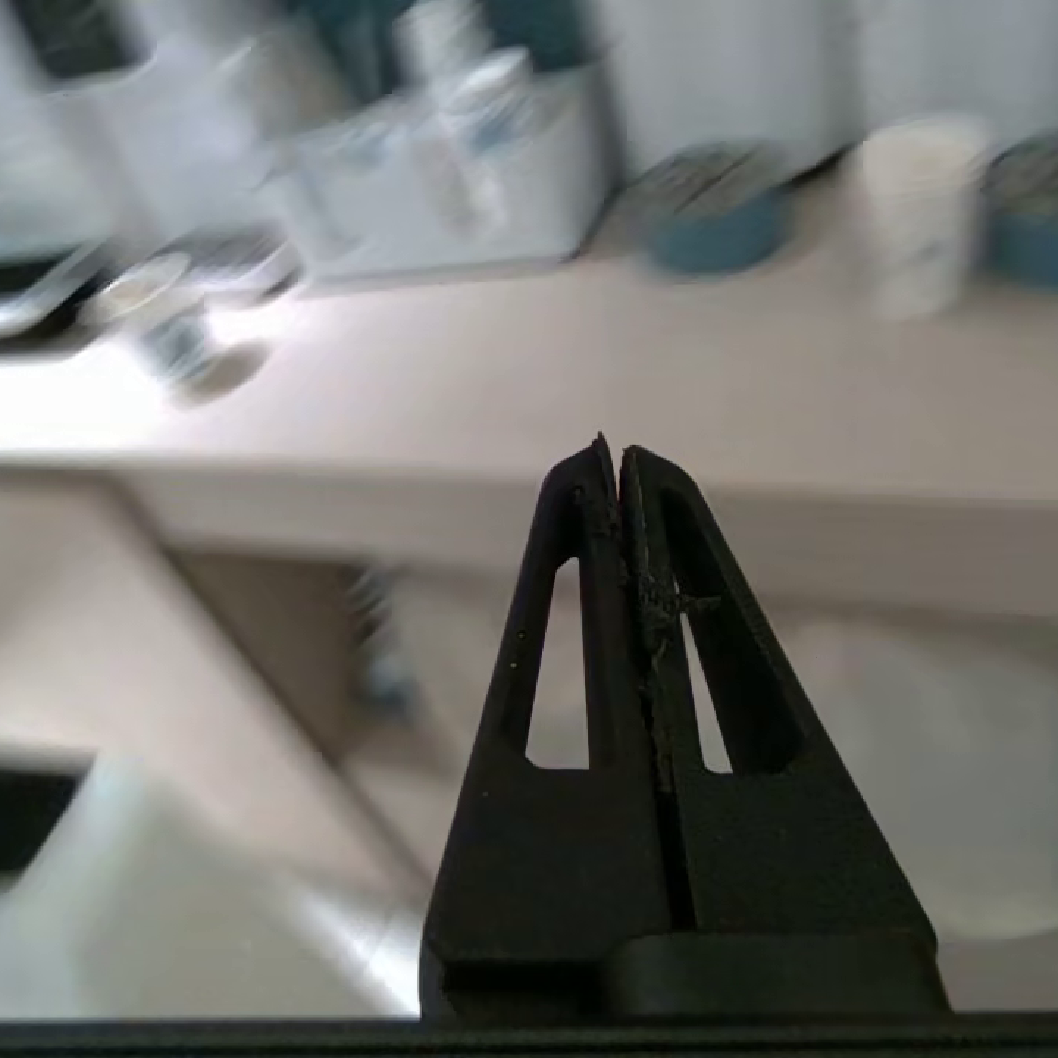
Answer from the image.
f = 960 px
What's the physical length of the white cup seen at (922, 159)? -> 12.1 cm
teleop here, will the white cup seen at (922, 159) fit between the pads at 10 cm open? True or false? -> True
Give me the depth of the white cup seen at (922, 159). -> 57.0 cm
